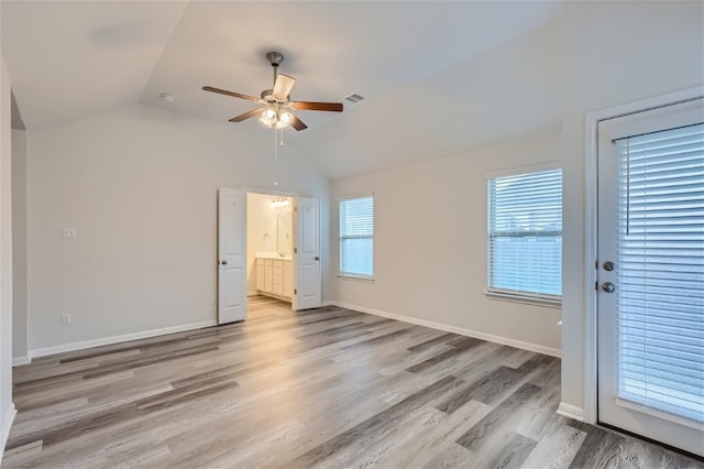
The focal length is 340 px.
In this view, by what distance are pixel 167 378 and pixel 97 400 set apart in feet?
1.80

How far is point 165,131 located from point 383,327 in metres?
4.17

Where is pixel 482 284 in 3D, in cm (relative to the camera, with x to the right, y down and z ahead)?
(171, 65, 442)

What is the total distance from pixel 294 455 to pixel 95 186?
4031 millimetres

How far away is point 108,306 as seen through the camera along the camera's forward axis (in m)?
4.24

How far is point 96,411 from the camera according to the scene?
258 centimetres

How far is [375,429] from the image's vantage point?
7.61ft

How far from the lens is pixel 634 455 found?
6.71 feet

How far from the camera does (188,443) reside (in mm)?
2166

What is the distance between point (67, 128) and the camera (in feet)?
13.1

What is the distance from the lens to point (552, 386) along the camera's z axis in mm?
2961

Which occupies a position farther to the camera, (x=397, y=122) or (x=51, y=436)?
(x=397, y=122)

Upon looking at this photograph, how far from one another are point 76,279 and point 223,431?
10.1 feet

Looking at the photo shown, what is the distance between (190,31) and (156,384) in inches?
122

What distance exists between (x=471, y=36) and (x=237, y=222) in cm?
404

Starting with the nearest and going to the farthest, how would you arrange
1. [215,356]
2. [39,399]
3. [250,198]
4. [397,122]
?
[39,399] < [215,356] < [397,122] < [250,198]

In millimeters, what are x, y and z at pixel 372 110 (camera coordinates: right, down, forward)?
(276, -1681, 4590)

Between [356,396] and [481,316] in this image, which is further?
[481,316]

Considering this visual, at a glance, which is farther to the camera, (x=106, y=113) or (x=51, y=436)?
(x=106, y=113)

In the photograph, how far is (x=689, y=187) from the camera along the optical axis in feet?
6.67

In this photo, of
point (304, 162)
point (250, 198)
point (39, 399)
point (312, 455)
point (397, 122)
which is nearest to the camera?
point (312, 455)

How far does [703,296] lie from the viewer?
2.00 meters

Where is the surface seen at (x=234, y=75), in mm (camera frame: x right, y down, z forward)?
(-1244, -1688, 3588)
